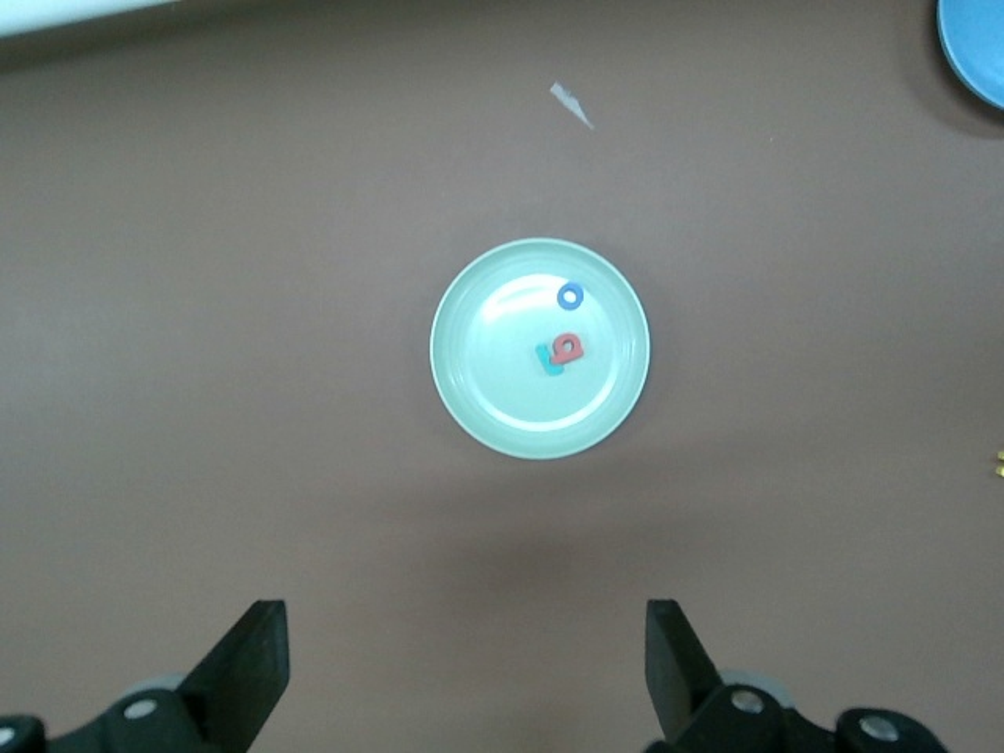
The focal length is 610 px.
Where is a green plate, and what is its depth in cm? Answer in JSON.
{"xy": [538, 344], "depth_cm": 56.5}
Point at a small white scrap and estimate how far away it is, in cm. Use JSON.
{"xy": [562, 94], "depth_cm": 55.3}
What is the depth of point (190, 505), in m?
0.603
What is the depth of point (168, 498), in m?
0.604
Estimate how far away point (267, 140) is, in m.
0.573
